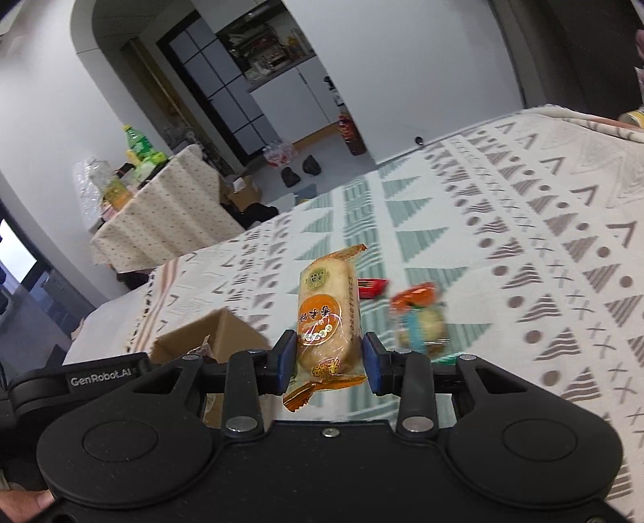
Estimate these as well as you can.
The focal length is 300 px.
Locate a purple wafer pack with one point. not found
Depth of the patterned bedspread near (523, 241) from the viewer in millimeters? 290 mm
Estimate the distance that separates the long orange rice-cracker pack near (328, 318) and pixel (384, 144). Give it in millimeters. 1477 mm
